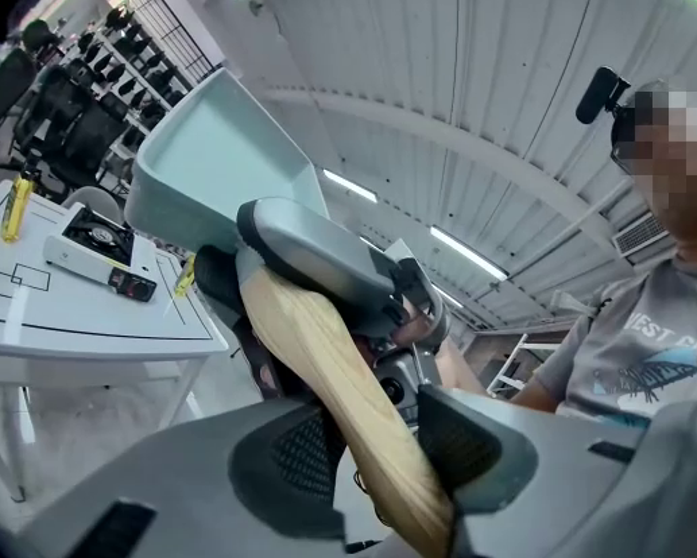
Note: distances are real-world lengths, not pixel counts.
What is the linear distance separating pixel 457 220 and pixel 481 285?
1.805 metres

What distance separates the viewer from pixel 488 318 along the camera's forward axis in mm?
4132

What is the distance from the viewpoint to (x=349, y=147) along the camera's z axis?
3.030 meters

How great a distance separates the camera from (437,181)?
7.574 ft

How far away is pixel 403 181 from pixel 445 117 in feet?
4.442

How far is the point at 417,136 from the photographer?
1.917 meters

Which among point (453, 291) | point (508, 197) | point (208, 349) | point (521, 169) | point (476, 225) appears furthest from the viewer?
point (453, 291)

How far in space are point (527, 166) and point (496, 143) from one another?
0.331m

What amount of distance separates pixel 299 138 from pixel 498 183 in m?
3.879

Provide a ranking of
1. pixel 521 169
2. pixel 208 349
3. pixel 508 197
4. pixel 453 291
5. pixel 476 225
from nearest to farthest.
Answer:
pixel 208 349, pixel 521 169, pixel 508 197, pixel 476 225, pixel 453 291

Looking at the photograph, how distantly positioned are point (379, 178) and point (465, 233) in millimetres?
1691

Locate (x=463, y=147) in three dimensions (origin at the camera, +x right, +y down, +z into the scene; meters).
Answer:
(0.971, -1.195, 1.467)

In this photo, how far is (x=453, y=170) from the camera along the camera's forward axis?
1956mm

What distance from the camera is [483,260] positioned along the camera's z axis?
2.239 m

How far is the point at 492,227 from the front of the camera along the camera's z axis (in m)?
2.188

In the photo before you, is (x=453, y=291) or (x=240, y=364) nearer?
(x=240, y=364)

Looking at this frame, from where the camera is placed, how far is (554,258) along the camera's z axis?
5.429 ft

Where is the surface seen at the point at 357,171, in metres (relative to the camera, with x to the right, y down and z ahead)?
(0.135, -1.987, 3.565)

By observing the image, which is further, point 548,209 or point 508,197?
point 508,197

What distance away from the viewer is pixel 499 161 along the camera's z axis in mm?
1316

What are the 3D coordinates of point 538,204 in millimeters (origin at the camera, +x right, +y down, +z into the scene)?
(1772, -760, 1393)

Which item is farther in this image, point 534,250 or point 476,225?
point 476,225

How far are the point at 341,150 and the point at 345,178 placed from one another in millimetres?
557
